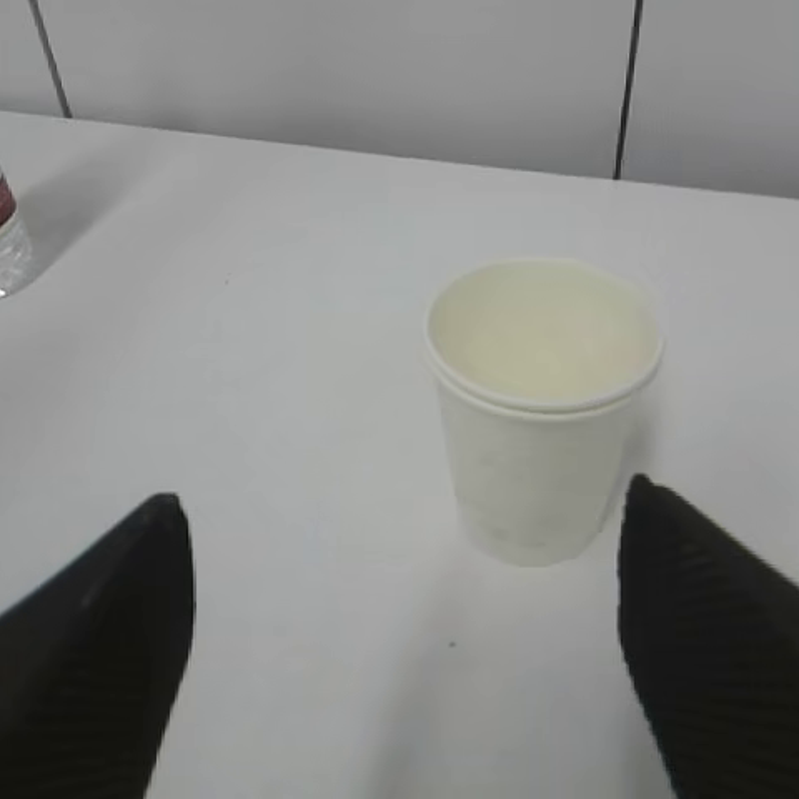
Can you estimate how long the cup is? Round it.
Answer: 10 cm
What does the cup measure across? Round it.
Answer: 6 cm
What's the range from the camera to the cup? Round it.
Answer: 23 cm
